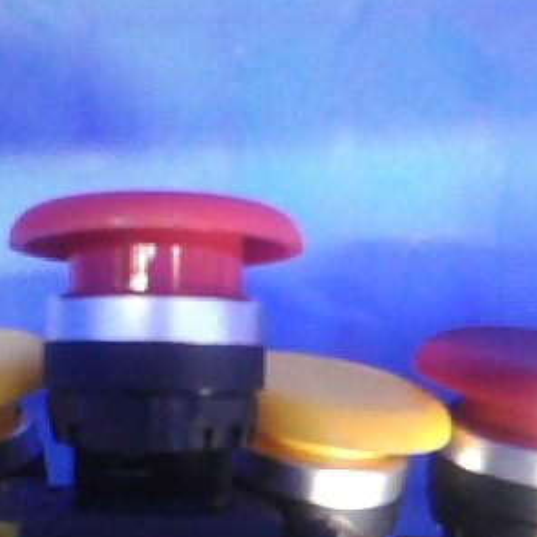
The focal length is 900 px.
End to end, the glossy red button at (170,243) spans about 4 cm.
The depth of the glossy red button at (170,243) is 10 cm.
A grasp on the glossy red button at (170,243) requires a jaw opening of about 1 cm.
